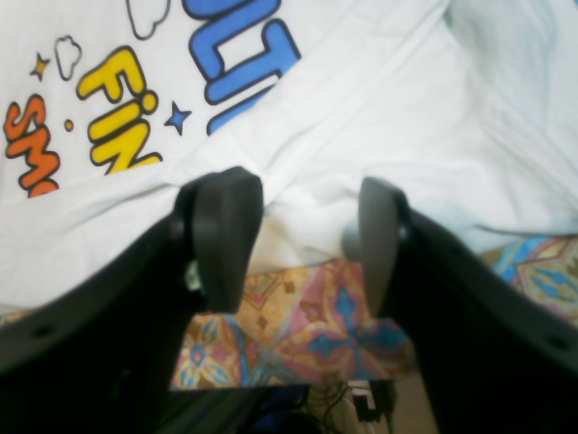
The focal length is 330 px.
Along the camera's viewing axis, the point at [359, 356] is 20.2 centimeters out.
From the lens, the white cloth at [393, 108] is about 18.7 centimeters away.
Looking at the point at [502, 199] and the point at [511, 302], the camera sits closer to the point at [511, 302].
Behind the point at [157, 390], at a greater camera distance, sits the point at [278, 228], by 13.9 centimeters.
